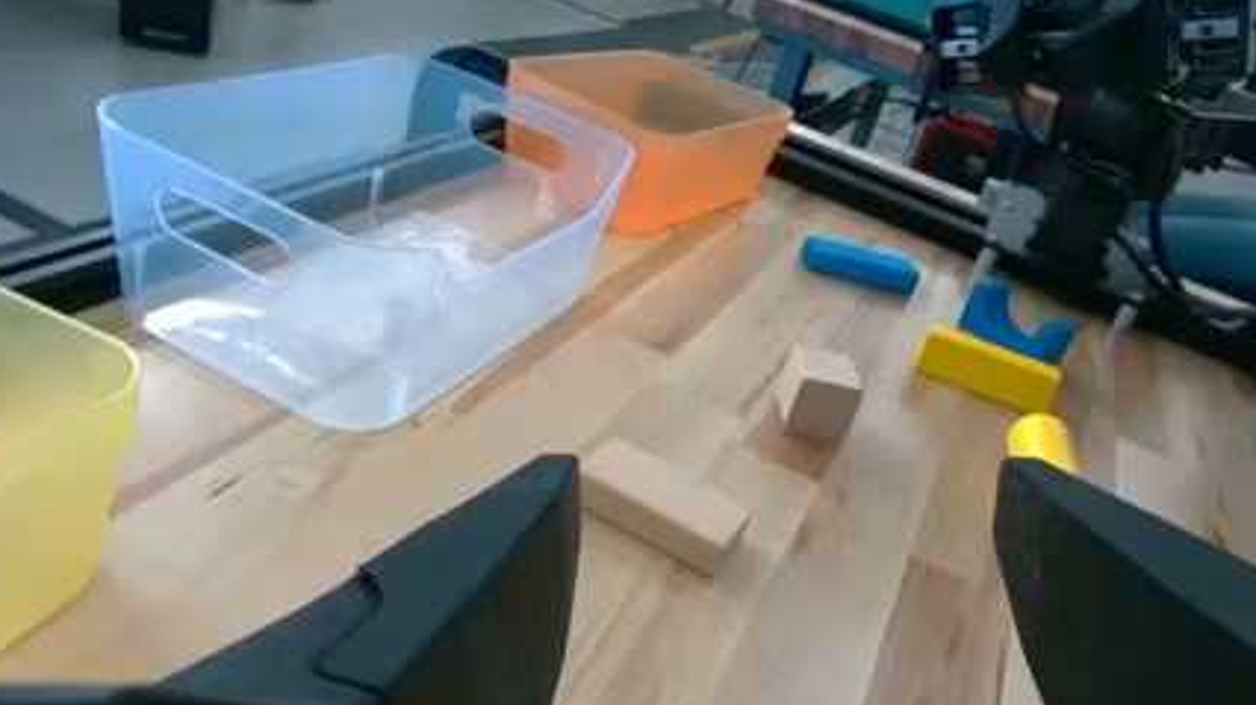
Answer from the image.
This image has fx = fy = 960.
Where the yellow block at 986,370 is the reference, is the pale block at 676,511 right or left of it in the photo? left
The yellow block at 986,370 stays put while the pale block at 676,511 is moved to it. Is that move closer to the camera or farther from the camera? farther
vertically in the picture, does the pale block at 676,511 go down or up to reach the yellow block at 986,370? up
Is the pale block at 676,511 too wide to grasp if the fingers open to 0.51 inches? yep
